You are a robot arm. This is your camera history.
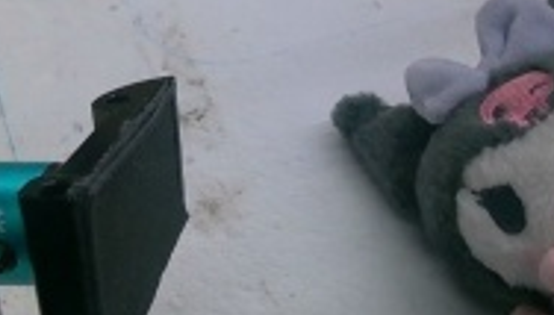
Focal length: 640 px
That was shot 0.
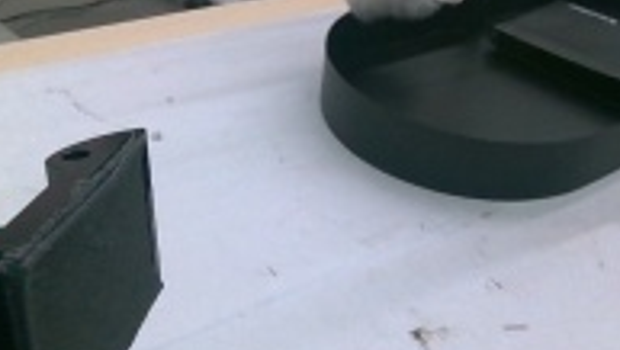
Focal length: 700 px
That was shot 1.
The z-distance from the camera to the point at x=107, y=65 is 378 mm.
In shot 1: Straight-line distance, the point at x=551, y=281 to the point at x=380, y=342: 74 mm.
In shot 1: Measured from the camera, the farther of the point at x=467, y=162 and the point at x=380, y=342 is the point at x=467, y=162.
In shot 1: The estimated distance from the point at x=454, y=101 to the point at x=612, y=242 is 119 mm.
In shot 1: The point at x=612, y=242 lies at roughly 278 mm from the camera.
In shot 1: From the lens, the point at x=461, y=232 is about 279 mm away.
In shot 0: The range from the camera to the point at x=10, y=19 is 248 mm.
